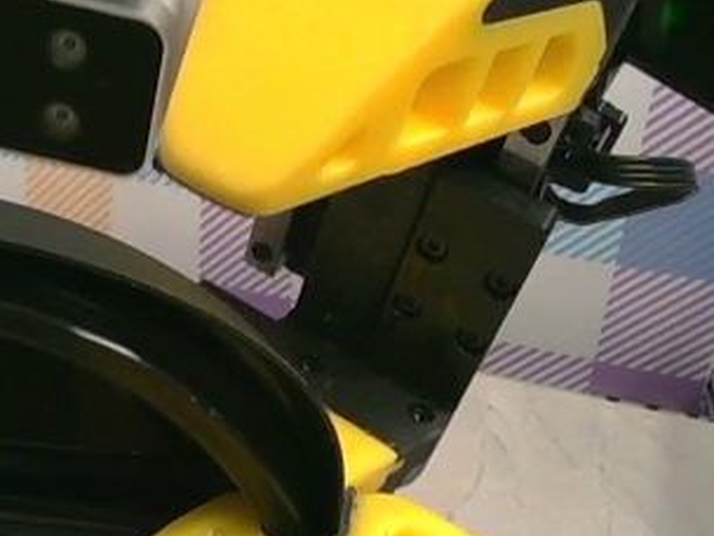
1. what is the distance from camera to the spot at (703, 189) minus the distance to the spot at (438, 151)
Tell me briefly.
It's 23.0 inches deeper.
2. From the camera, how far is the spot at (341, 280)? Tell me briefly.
The camera is 7.9 inches from the spot at (341, 280).
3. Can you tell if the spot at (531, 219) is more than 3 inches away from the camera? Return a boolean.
true
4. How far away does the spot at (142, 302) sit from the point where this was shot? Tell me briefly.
Around 2.8 inches.
